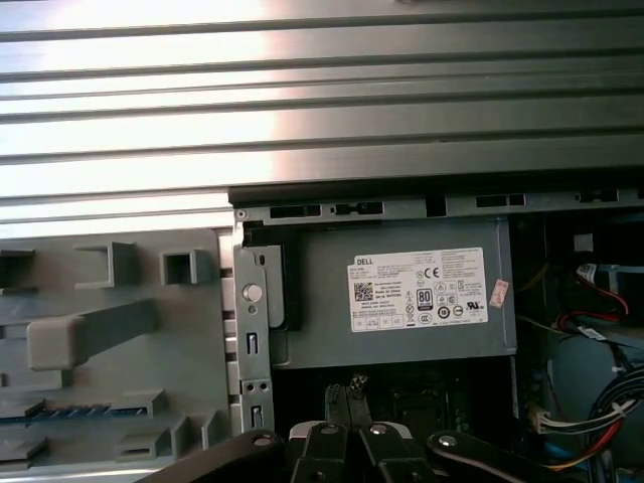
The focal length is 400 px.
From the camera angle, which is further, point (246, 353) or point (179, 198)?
point (179, 198)

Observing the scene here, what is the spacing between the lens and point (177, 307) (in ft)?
1.218

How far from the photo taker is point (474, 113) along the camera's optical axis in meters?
0.388

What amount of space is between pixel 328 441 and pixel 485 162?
350mm

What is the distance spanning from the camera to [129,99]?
15.04 inches

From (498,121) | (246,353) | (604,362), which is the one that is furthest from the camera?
(498,121)

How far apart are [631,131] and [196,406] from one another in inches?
19.61

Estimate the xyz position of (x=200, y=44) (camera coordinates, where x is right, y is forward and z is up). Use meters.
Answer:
(-0.116, 0.385, 0.197)

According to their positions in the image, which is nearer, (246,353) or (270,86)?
(246,353)

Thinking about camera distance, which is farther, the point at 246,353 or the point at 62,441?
the point at 62,441

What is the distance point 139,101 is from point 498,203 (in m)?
0.339

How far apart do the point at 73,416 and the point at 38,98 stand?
0.993ft

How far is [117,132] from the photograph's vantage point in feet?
1.250

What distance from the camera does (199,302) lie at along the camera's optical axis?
0.372 meters

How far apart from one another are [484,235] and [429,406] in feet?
0.655

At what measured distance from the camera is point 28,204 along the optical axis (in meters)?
0.378

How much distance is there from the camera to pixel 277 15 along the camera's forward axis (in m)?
0.387

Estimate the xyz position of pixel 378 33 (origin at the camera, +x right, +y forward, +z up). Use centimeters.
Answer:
(5.7, 38.9, 20.9)

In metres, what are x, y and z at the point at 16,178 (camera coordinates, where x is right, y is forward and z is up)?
(-0.292, 0.378, 0.066)

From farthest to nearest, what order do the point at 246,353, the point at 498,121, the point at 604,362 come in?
the point at 498,121 > the point at 604,362 > the point at 246,353

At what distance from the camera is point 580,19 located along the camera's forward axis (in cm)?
39.3

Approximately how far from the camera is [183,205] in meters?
0.380

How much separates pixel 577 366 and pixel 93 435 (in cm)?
45.0
